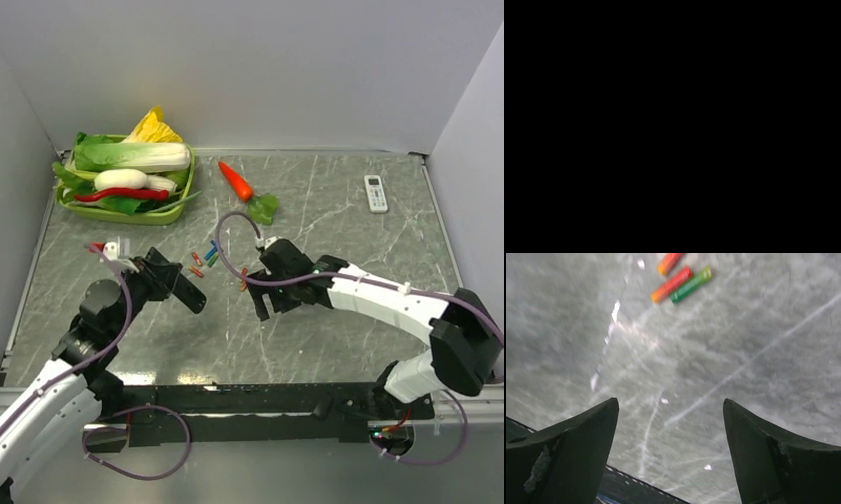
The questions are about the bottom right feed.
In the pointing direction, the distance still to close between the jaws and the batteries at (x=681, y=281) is 10.2 centimetres.
